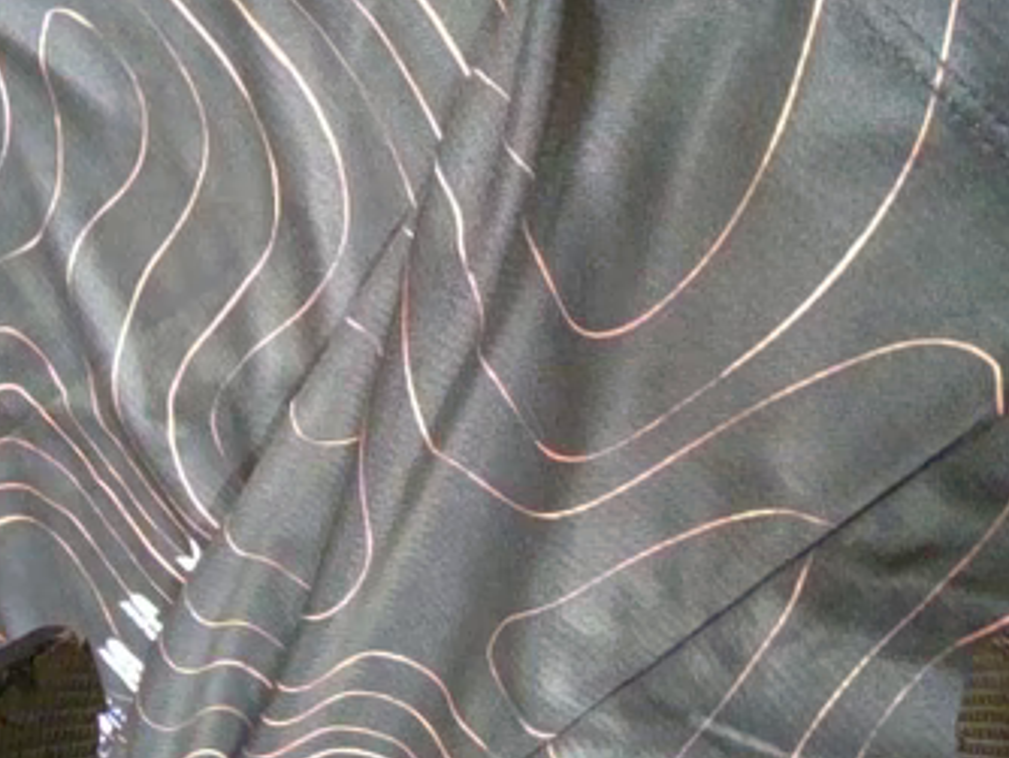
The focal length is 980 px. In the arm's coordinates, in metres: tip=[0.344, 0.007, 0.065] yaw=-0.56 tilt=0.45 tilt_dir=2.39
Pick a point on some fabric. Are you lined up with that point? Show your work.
Fabric: pixel (521, 294)
Going straight down, the gripper lands at: (730, 402)
Offset right in the image ≈ -0.038 m
Offset up in the image ≈ 0.012 m
Image right, in the arm's axes = (cos(yaw), sin(yaw)) = (cos(-0.56), sin(-0.56)) = (0.847, -0.531)
Image up, in the arm's axes = (-sin(yaw), cos(yaw)) = (0.531, 0.847)
Move = offset right · image right + offset up · image up = -0.038 · (0.847, -0.531) + 0.012 · (0.531, 0.847) = (-0.026, 0.030) m
Target = tip + move = (0.344, 0.007) + (-0.026, 0.030) = (0.318, 0.037) m
Length of the move = √((-0.026)² + 0.030²) = 0.040 m
Lined up (within 0.02 m)? 0.040 ≥ 0.02, so no
